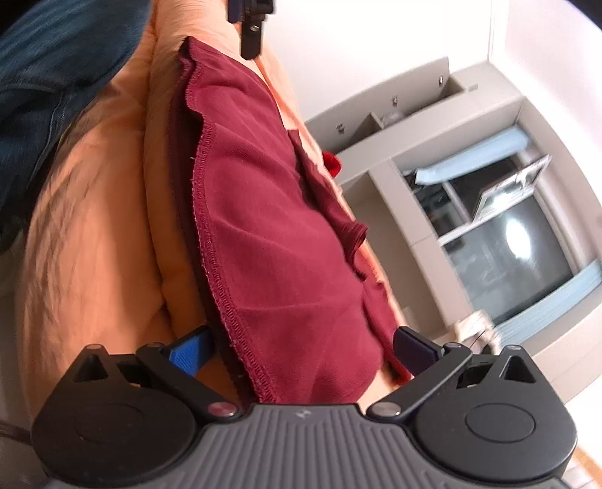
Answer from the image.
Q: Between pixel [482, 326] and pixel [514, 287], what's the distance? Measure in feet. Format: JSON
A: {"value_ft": 3.6}
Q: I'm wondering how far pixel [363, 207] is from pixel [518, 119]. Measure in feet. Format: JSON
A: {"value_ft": 6.5}
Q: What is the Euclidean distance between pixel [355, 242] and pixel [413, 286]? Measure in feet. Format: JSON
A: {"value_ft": 7.3}
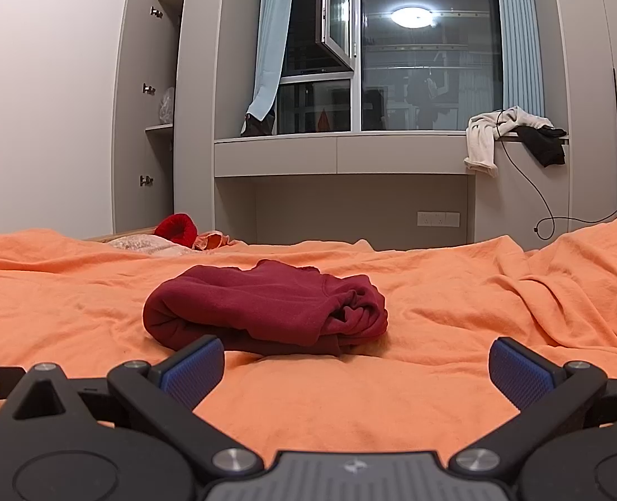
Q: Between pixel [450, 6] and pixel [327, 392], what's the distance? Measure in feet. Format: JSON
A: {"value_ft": 9.9}
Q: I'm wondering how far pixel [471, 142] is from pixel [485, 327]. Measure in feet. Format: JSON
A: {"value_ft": 5.0}
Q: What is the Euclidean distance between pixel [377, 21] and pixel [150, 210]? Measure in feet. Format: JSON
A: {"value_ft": 6.6}
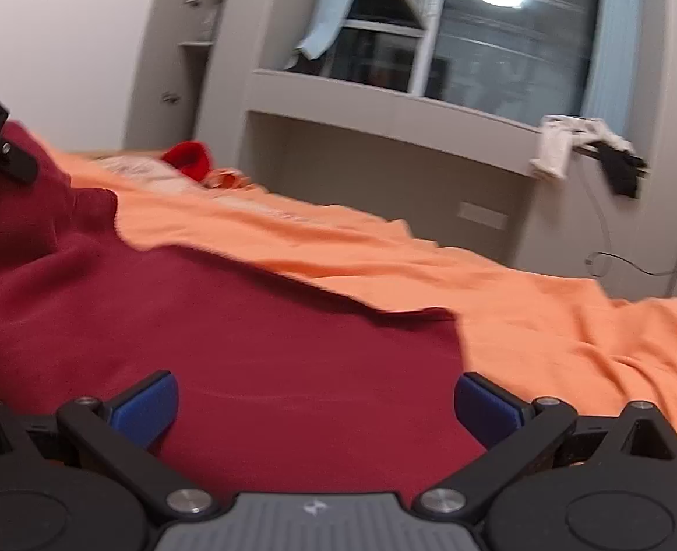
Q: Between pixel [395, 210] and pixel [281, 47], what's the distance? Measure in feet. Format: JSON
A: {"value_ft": 3.5}
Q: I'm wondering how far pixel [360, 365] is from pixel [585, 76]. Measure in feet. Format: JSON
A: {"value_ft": 8.9}
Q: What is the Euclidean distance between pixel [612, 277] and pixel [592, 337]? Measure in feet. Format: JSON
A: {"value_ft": 4.6}
